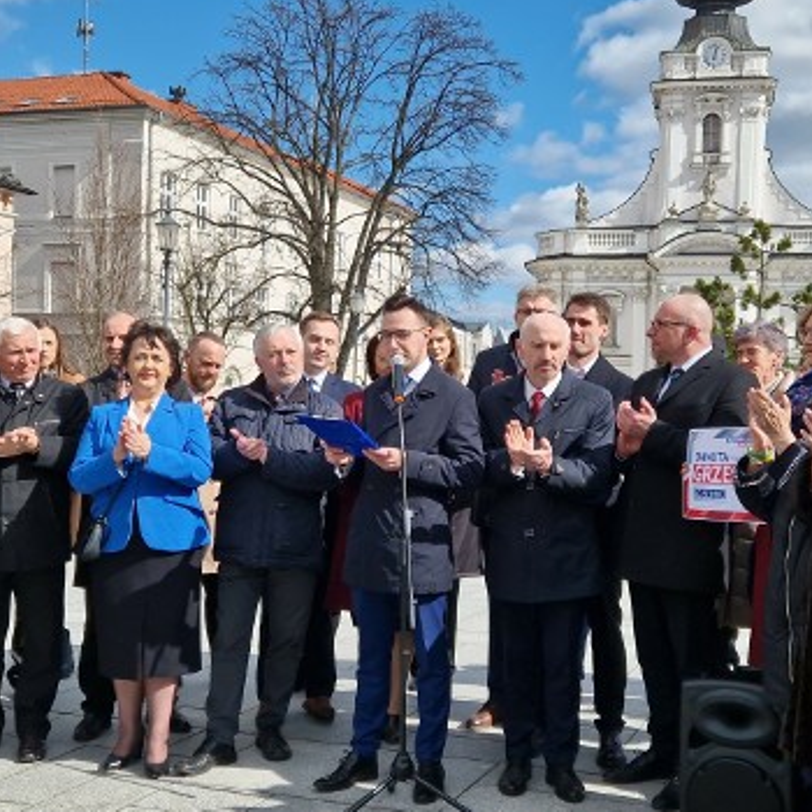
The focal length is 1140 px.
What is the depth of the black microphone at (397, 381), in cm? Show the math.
Edge pixels: (397, 353), (399, 403)
True size parallel to the image plane ≈ 22.4 cm
Apparent size = sqrt((399 - 397)^2 + (403 - 353)^2) = 50 px
Depth = focal length * true size / apparent size = 1140 * 22.4 / 50 = 510.7 cm
